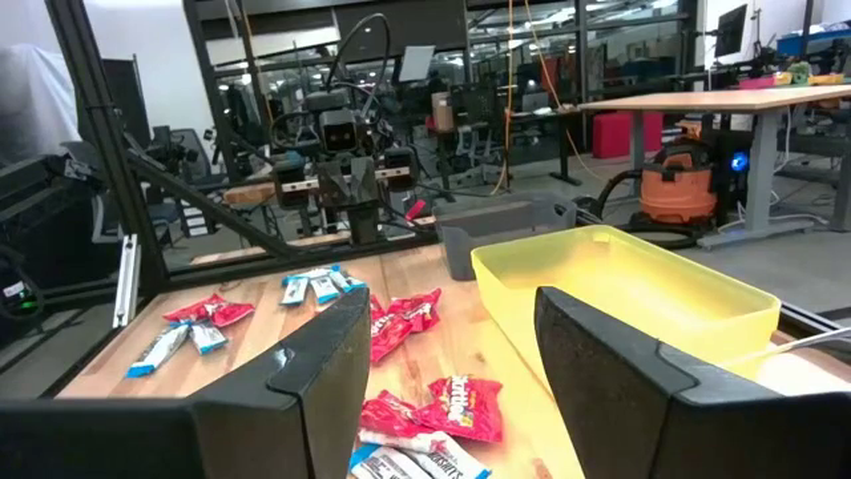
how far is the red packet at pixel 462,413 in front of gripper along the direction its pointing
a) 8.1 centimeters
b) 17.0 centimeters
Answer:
b
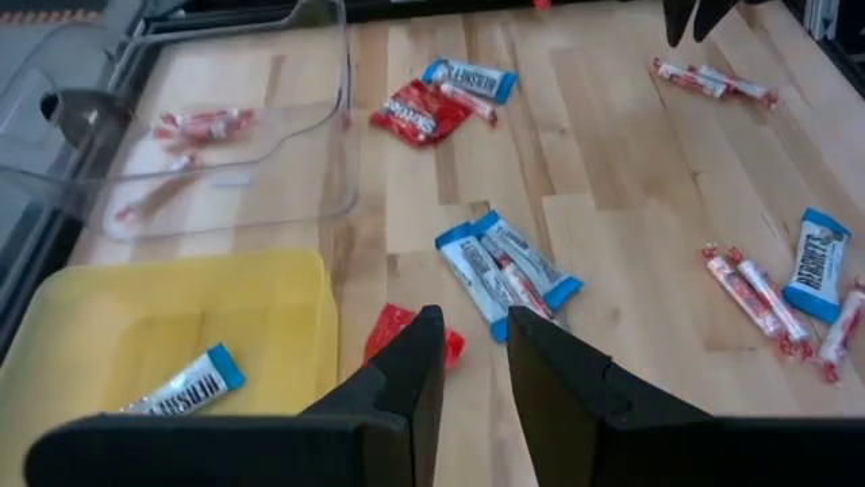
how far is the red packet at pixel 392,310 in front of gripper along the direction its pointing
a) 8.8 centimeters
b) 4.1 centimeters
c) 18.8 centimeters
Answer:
c
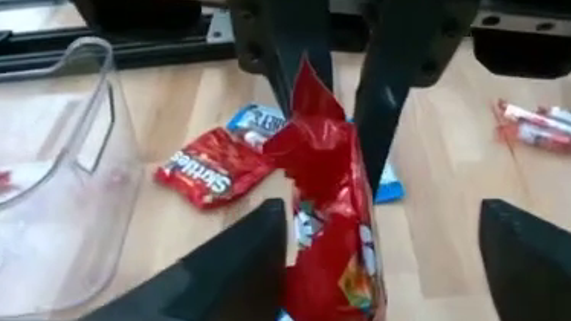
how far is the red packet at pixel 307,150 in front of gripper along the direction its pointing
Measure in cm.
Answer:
1.4 centimeters
